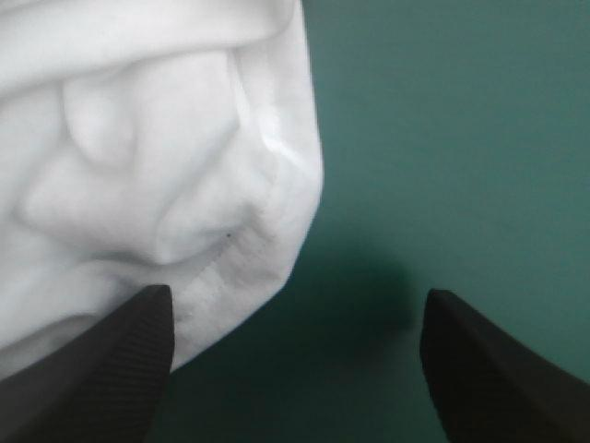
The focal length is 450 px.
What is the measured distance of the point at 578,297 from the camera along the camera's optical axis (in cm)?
14.0

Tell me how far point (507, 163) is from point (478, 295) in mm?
40

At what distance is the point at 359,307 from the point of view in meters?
0.133

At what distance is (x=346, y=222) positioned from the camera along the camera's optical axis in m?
0.131

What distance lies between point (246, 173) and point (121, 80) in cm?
3.6

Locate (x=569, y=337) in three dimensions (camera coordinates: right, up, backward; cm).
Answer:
(8.4, -4.2, -14.0)

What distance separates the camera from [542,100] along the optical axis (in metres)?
0.136

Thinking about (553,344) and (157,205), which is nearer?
(157,205)

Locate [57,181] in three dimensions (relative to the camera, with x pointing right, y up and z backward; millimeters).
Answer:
(-55, 4, -106)

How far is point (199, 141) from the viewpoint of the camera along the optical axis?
107mm

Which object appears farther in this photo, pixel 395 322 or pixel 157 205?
pixel 395 322

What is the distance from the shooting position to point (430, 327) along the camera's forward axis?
11.5 centimetres

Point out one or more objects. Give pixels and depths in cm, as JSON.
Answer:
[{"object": "stitched hem", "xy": [248, 240], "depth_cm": 12.0}]

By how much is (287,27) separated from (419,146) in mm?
50

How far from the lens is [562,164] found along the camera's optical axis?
0.452ft

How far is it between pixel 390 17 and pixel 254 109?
4.8 centimetres

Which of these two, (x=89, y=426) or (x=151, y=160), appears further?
(x=151, y=160)

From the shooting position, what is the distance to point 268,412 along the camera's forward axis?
13.2 centimetres
